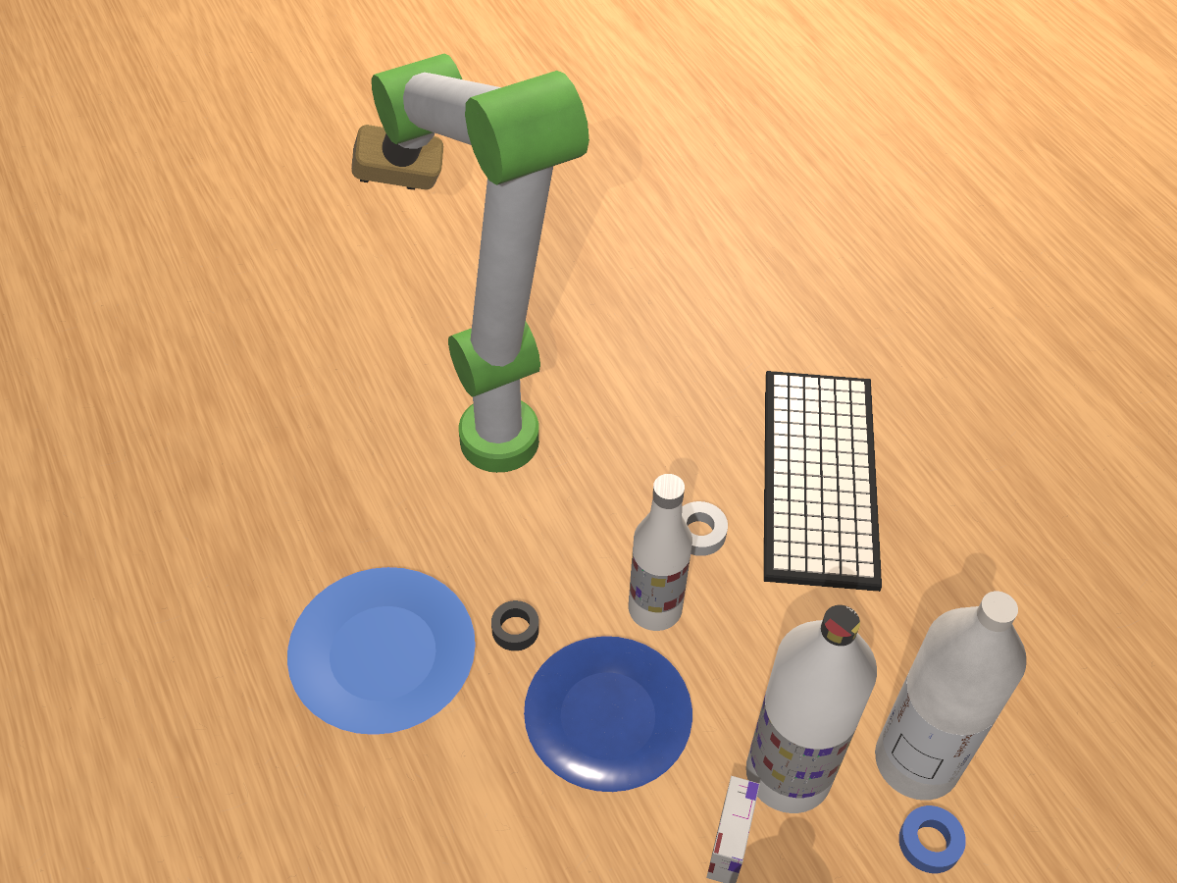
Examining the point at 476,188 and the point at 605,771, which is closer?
the point at 605,771

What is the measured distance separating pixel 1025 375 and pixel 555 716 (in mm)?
755

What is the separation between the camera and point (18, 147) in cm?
187.1

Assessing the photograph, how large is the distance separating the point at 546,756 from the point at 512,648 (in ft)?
0.434

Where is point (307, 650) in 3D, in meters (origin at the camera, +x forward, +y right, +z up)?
(1.379, -0.299, -0.223)

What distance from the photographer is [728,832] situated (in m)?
1.208

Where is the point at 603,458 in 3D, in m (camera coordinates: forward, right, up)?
(1.552, 0.018, -0.021)

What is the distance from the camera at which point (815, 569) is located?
144.4cm

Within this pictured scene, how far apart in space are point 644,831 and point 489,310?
1.765 ft

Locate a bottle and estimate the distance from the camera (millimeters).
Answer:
(810,710), 1113 millimeters

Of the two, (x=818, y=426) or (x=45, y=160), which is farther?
(x=45, y=160)

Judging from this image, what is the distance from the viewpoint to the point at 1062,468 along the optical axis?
1555mm

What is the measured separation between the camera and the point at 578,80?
78.08 inches

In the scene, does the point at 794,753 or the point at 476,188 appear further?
the point at 476,188

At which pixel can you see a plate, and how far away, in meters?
(608, 713), 1.349 meters

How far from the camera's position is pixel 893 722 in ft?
4.126

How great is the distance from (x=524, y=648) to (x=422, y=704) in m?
0.126

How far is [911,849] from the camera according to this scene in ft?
4.110

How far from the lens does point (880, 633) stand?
1.416 metres
